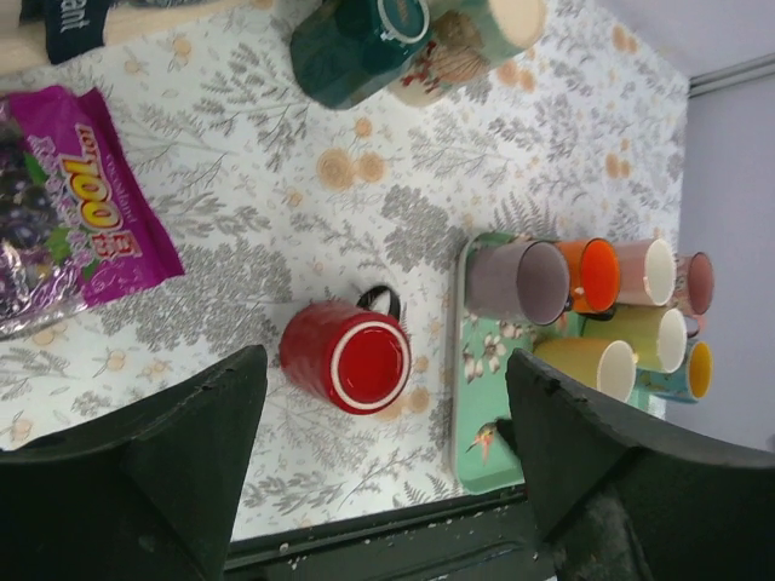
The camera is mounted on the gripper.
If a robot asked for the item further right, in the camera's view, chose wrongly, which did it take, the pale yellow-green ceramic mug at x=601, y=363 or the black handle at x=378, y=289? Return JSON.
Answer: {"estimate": "the black handle"}
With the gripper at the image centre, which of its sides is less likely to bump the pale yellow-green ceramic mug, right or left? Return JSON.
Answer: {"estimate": "left"}
